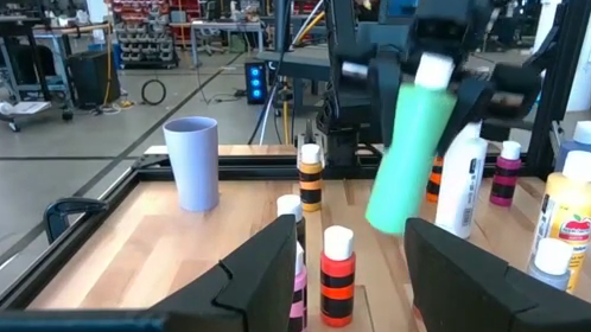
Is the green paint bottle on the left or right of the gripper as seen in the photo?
From what I can see, right.
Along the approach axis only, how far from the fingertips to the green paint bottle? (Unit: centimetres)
Something like 21.7 cm.
